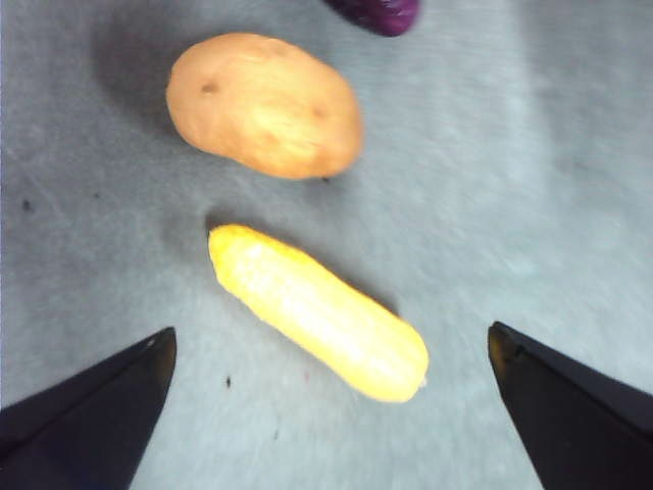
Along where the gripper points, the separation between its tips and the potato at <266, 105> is 9.5 cm.
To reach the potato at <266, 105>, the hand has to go left.
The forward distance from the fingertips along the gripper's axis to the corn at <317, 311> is 8.1 cm.
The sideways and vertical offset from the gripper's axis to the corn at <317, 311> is 0.8 cm left and 3.5 cm down.
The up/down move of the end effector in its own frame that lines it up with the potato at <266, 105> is 5.8 cm up.
